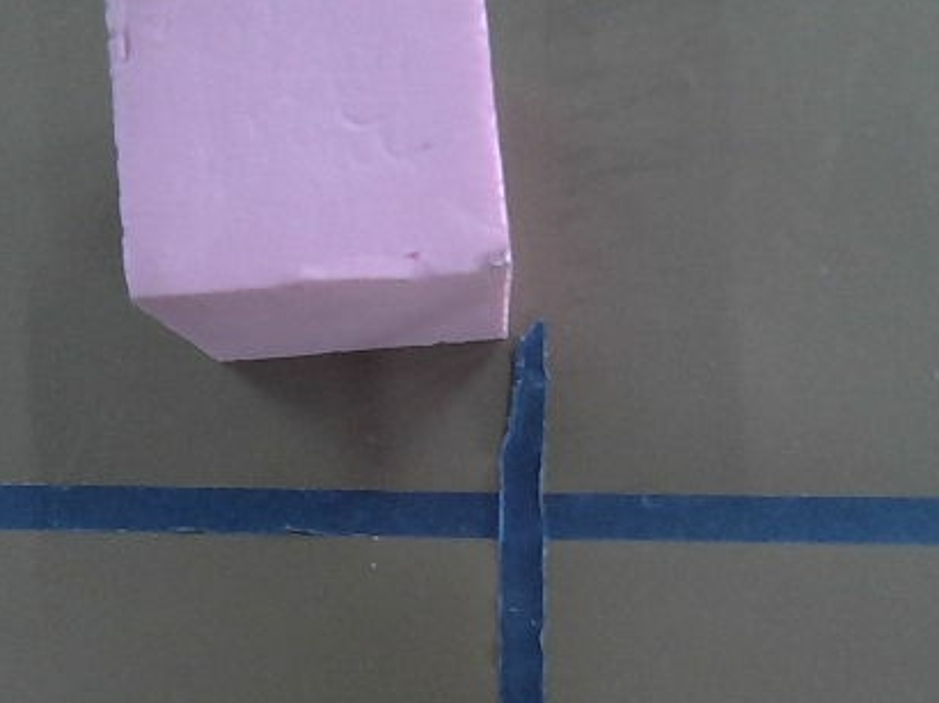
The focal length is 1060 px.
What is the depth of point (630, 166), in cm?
22.9
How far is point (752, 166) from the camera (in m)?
0.227
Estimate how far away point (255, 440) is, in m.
0.228
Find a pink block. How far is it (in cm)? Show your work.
Location: (312, 179)
Edges: (120, 155), (494, 124)
Span in the image = √((494 − 120)² + (155 − 124)²) = 375 px
True span ≈ 6.1 cm
Depth = focal length × true span / span in the image = 1060 × 6.1 / 375 = 17.2 cm
